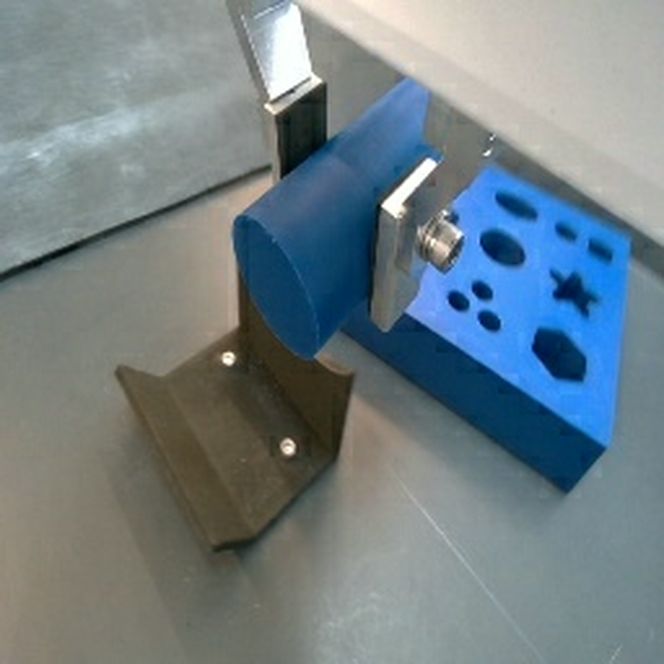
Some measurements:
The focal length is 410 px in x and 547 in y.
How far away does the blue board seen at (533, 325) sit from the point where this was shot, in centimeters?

roughly 32.1cm

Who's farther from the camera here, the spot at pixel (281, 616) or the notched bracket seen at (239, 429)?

the notched bracket seen at (239, 429)

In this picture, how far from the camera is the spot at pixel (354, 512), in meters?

roughly 0.277m

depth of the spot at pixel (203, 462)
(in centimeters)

roughly 26.9cm

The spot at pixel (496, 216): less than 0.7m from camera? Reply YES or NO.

YES

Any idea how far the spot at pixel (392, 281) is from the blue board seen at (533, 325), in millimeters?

roughly 243mm

